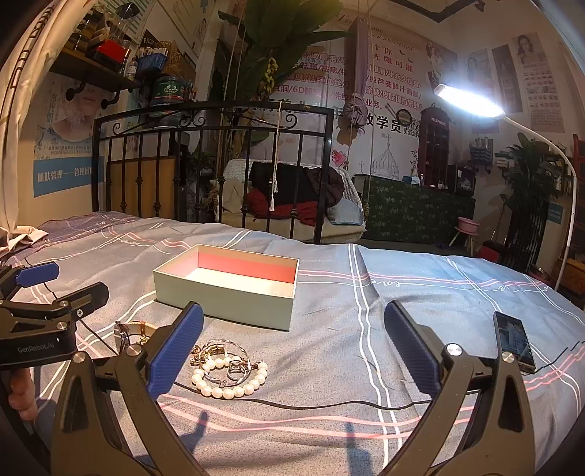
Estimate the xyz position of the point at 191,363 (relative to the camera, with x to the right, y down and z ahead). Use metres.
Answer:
(-0.099, 0.125, 0.182)

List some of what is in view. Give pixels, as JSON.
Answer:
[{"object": "pearl bracelet", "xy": [229, 381]}, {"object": "phone", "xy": [514, 340]}]

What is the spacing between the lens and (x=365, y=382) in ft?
0.584

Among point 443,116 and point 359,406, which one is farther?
point 443,116

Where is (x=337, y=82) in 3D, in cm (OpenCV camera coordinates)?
(58.3, -194.4, 233.0)

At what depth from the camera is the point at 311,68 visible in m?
2.263

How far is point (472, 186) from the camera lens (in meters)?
2.448

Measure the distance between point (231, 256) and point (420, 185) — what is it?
109.16 inches

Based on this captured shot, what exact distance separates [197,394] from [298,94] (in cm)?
290.8

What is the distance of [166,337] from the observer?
7.2 cm

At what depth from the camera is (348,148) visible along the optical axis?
255.8 cm

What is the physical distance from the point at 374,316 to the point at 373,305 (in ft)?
0.079

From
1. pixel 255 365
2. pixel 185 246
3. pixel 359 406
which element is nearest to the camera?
pixel 359 406

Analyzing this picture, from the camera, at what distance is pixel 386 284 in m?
0.396

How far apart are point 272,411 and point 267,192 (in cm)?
153.6

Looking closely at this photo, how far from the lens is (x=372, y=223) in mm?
2413

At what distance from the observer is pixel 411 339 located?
0.075m

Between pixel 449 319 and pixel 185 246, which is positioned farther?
pixel 185 246
